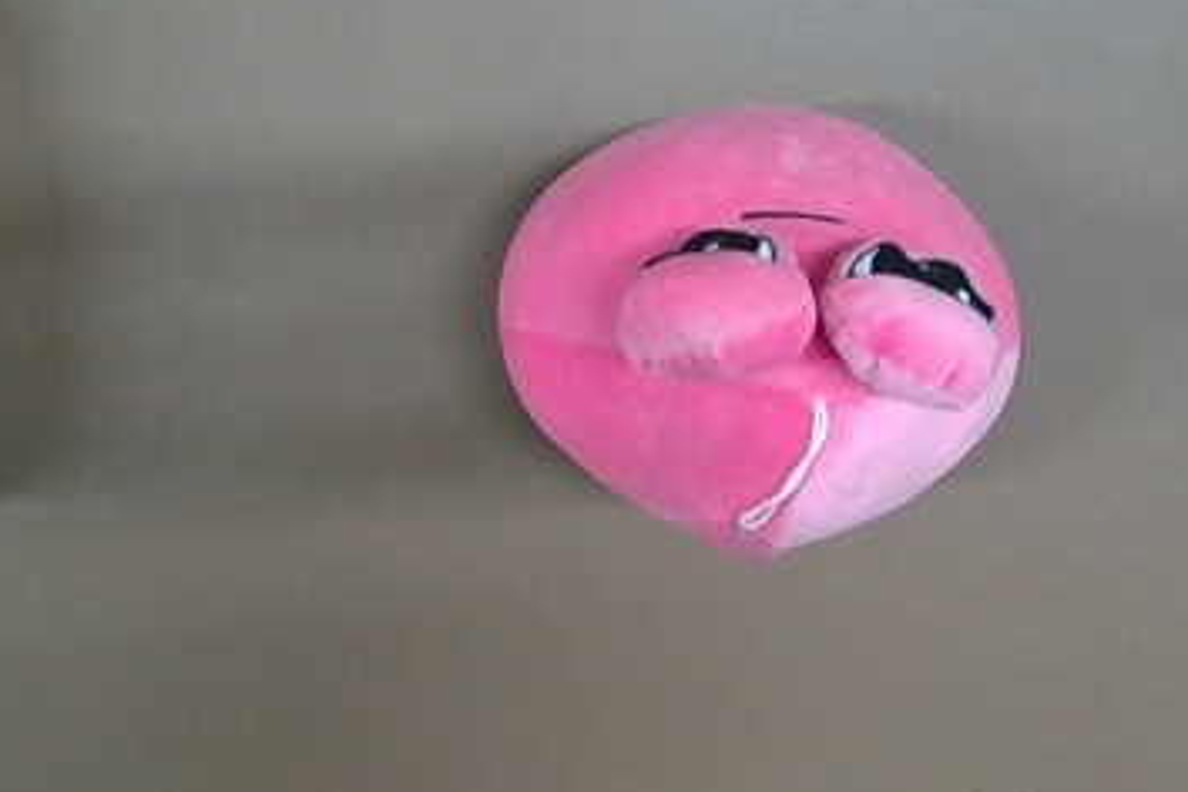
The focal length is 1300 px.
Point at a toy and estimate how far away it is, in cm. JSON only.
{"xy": [763, 337], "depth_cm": 35.0}
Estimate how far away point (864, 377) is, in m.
0.373
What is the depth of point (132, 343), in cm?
54.5
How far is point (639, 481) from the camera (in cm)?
44.6
